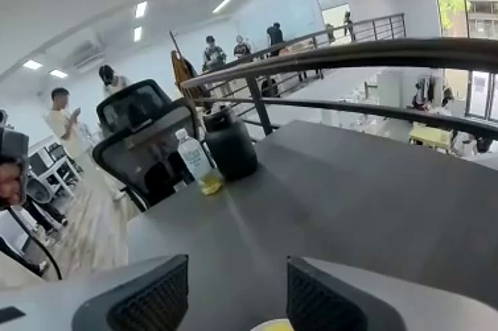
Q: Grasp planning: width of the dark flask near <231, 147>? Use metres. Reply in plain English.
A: The dark flask near <231, 147> has a width of 0.123 metres.
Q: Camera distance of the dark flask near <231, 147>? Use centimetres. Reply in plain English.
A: The camera sees the dark flask near <231, 147> at a depth of 54.8 centimetres.
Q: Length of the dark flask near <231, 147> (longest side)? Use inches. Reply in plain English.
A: At its longest, the dark flask near <231, 147> measures roughly 8.1 inches.
